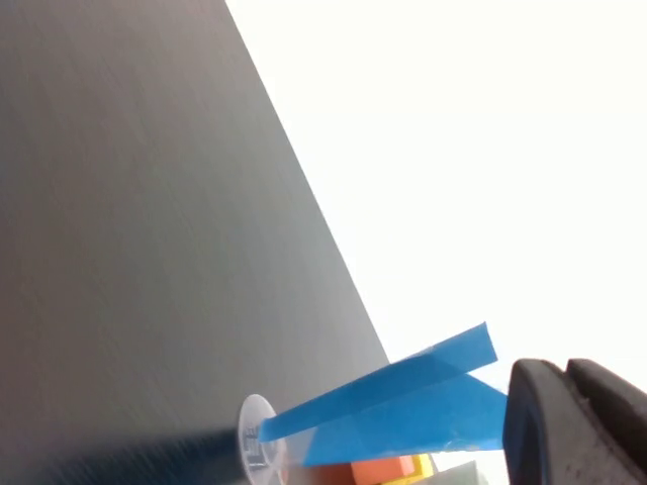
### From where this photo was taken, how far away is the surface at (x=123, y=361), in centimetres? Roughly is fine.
23 centimetres

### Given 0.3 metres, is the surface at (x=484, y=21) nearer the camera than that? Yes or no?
no

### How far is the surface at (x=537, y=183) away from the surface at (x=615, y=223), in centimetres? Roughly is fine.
9 centimetres

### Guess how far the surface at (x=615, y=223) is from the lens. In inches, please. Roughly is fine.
25 inches

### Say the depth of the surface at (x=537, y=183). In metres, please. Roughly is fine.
0.64 metres

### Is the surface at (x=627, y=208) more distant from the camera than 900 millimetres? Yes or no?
no

